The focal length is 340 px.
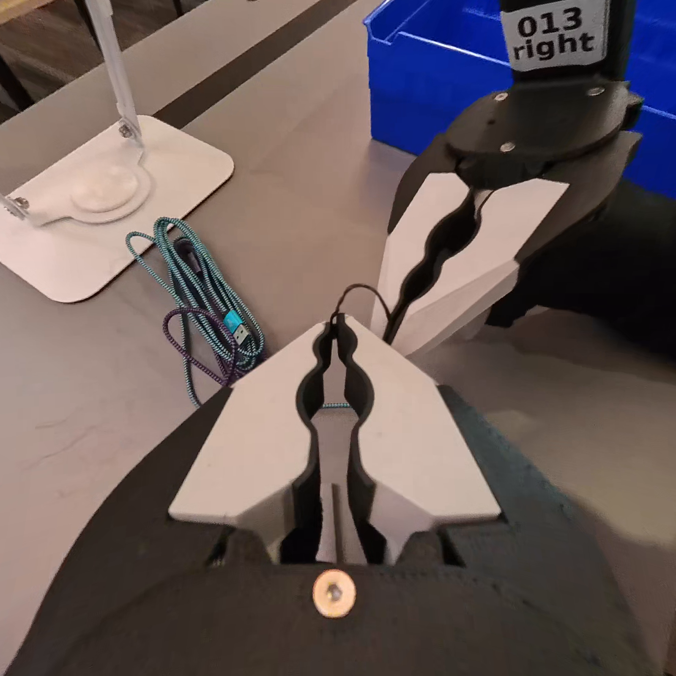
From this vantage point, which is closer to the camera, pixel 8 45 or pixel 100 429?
pixel 100 429

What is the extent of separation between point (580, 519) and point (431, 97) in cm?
36.2

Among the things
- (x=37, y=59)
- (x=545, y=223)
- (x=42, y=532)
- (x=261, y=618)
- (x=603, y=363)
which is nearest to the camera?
(x=261, y=618)

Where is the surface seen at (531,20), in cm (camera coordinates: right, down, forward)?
(8.0, -13.0, 14.9)

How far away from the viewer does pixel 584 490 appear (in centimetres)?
22.6

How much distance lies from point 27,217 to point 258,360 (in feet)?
0.89

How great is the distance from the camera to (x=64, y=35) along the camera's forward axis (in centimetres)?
193.6

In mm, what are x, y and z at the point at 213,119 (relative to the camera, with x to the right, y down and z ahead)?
(-148, -257, 418)

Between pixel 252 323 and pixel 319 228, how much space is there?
121 millimetres

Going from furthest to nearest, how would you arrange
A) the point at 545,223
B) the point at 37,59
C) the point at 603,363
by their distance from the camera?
the point at 37,59
the point at 603,363
the point at 545,223

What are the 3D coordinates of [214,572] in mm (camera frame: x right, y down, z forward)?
(-19, 36, 49)

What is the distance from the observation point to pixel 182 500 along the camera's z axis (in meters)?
0.06

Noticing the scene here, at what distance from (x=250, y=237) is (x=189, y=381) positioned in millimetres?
151

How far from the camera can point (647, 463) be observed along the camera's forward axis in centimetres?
23.4

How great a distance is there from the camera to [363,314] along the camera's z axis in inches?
11.50

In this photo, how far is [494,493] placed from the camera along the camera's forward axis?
6.5 cm

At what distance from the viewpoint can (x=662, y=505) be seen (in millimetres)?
221

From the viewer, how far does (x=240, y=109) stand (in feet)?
1.40

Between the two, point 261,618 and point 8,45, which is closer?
point 261,618

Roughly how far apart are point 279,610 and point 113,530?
0.115ft

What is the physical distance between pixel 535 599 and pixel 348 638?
0.097ft

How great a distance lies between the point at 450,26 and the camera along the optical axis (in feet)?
1.44

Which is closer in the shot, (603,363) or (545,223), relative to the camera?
(545,223)
